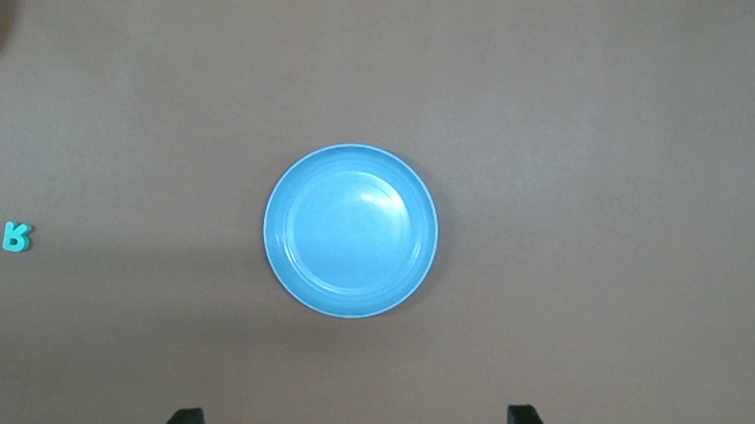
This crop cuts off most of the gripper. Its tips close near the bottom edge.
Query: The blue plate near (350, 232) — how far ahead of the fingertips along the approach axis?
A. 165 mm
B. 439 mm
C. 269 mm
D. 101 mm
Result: B
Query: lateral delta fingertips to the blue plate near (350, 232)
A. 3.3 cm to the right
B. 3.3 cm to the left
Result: B
